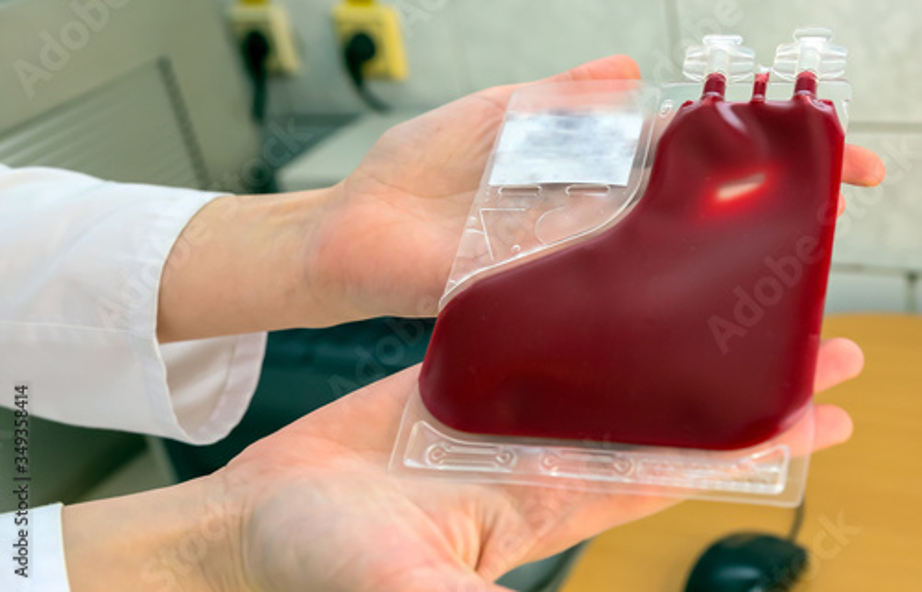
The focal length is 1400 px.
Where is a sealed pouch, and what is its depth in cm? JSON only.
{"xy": [642, 284], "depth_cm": 39.5}
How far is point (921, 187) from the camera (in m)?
0.57
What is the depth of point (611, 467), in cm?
38.2
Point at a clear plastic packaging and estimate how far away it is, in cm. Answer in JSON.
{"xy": [568, 209], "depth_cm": 42.8}
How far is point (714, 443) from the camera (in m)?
0.38
